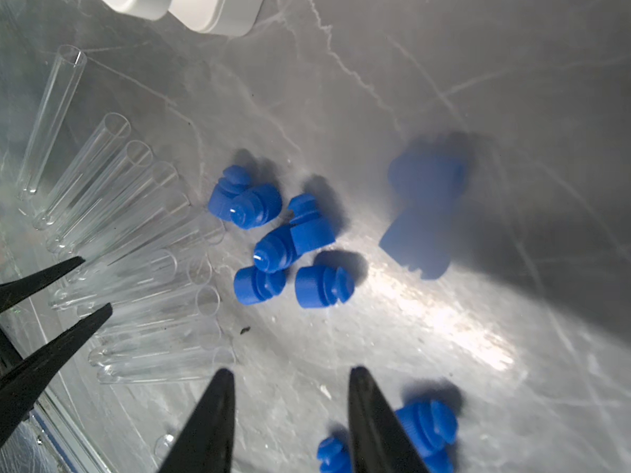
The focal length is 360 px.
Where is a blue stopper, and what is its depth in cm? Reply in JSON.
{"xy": [326, 287], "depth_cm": 13.3}
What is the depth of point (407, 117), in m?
0.12
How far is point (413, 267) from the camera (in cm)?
12.5
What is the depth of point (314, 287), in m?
0.13
